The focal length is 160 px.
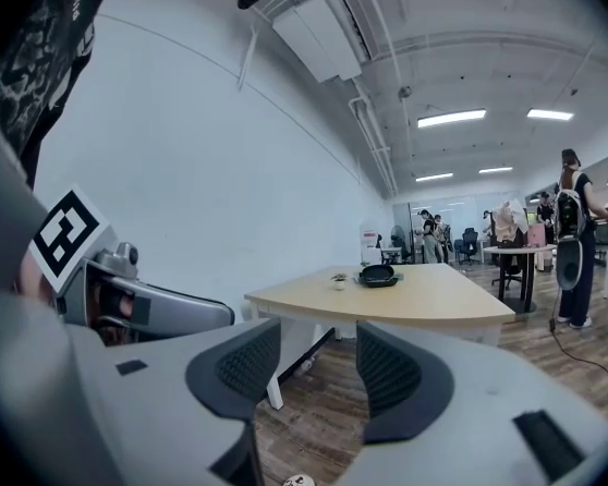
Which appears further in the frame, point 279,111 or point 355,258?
point 355,258

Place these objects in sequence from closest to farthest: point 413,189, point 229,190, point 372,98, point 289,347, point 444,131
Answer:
point 229,190, point 289,347, point 372,98, point 444,131, point 413,189

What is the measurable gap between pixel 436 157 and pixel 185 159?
6.51m

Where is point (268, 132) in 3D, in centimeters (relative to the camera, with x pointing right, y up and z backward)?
(-27.8, 82.8, -108.3)

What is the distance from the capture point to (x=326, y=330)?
1536mm

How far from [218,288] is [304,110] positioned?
1937mm

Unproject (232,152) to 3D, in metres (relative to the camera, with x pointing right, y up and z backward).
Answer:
(-0.420, 0.522, -0.842)

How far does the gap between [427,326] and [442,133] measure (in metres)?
5.19

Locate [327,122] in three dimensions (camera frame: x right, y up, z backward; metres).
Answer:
(0.317, 1.763, -2.048)

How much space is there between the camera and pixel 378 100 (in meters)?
2.32

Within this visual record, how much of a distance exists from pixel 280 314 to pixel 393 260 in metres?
3.52

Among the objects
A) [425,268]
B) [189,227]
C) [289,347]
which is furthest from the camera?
[289,347]

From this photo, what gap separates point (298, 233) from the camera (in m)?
1.29

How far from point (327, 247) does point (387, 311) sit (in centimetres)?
124.9

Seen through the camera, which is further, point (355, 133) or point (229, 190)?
point (355, 133)

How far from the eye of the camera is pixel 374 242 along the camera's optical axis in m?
2.64

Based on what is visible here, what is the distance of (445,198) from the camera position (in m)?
4.08

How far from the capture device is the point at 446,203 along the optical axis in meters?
4.06

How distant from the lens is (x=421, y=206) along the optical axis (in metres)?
4.53

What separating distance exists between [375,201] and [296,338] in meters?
4.02

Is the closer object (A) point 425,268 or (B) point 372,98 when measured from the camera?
(A) point 425,268

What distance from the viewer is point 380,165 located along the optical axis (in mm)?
3382

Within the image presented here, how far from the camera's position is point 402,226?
4.96 metres
